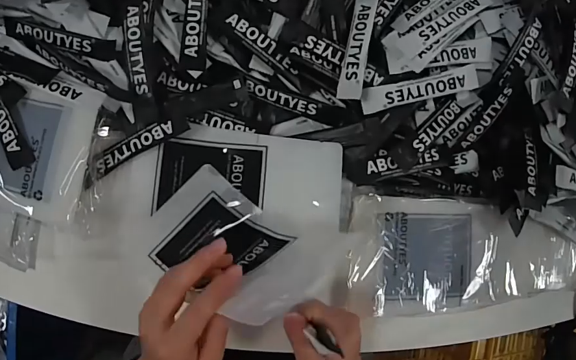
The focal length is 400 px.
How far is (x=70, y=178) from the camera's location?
0.30m

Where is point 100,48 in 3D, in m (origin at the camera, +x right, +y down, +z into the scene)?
(-0.171, -0.114, 0.318)

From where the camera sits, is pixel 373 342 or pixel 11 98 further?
pixel 373 342

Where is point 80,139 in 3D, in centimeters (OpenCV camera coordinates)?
(-17.9, -2.9, 31.0)

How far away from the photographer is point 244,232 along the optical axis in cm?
34.7

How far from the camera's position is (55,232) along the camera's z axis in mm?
336

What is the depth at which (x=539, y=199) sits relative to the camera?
36.0 cm

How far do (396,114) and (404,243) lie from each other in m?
0.13

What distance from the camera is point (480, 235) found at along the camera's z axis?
0.38 meters

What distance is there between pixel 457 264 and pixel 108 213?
34.3 centimetres

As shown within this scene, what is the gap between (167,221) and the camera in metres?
0.36

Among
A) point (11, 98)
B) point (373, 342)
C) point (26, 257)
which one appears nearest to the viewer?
point (11, 98)

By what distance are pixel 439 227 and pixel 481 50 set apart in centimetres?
18.5

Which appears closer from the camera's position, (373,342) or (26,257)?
(26,257)

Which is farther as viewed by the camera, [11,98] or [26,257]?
[26,257]

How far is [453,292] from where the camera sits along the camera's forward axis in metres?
0.37

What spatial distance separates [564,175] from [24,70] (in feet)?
1.81

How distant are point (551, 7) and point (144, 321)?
0.47m

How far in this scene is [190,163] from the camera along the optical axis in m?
0.37

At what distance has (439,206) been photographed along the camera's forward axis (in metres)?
0.39

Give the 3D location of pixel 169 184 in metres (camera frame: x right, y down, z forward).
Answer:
(-0.111, 0.007, 0.366)

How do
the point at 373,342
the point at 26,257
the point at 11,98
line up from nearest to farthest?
the point at 11,98 < the point at 26,257 < the point at 373,342

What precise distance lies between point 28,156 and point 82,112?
0.06 meters
